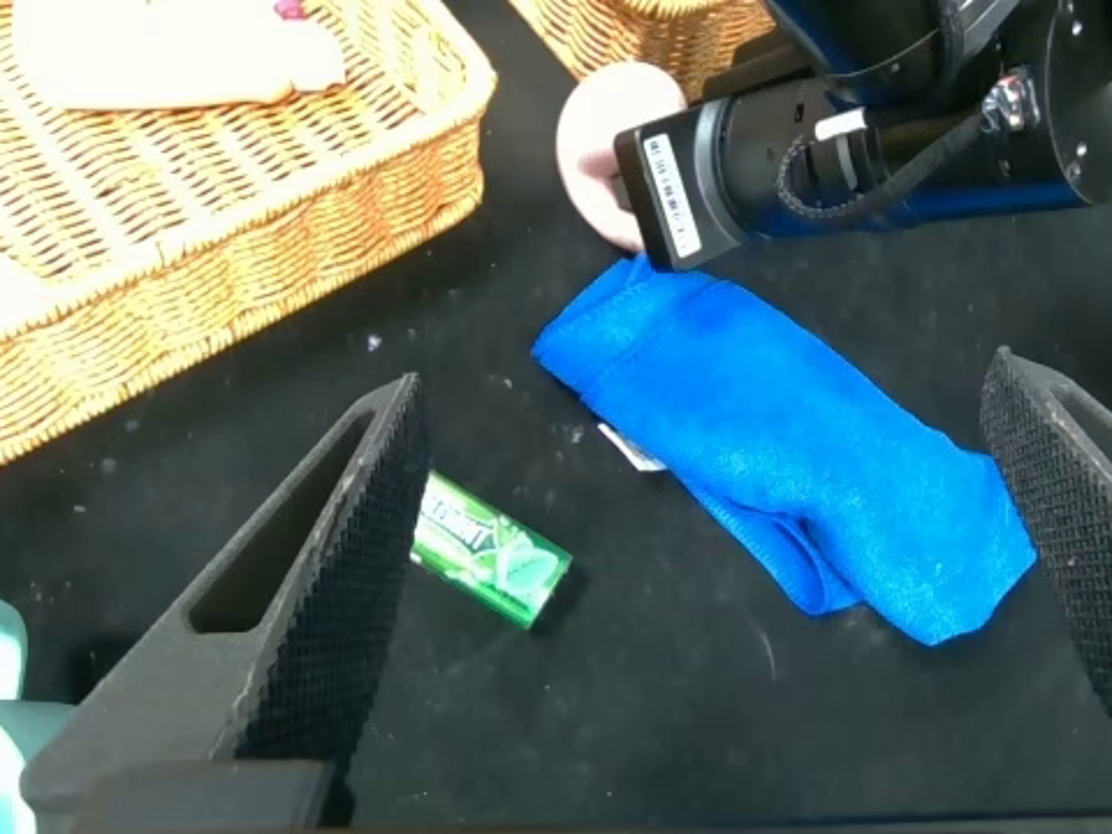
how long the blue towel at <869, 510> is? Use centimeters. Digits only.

19.7

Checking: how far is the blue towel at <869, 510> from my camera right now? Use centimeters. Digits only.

26.6

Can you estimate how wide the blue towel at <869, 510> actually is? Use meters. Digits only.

0.082

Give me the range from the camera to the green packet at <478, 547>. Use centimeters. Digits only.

26.7

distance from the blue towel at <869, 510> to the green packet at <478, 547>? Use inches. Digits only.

5.5

